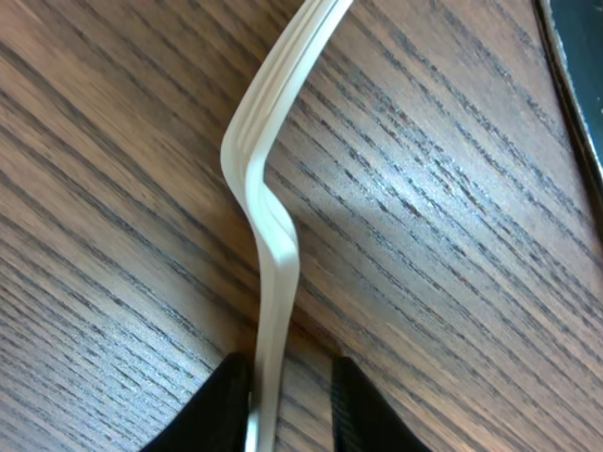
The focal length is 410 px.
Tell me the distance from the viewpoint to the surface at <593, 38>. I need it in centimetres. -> 8.0 centimetres
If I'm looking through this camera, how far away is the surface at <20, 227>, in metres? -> 0.085 metres
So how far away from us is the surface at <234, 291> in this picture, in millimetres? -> 91 millimetres
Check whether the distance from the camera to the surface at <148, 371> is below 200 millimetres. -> yes
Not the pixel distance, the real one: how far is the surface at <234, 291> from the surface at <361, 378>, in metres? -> 0.033 metres
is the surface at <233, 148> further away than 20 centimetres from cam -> no
